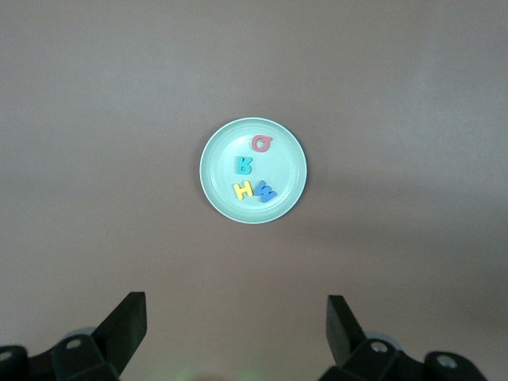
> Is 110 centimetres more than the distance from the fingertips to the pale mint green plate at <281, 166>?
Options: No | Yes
Yes
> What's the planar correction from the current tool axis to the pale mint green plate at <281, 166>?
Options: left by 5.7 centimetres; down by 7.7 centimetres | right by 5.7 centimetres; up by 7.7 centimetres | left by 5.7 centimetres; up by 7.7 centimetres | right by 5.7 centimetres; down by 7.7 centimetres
right by 5.7 centimetres; up by 7.7 centimetres
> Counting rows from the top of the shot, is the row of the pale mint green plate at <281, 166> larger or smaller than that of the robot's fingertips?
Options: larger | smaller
smaller
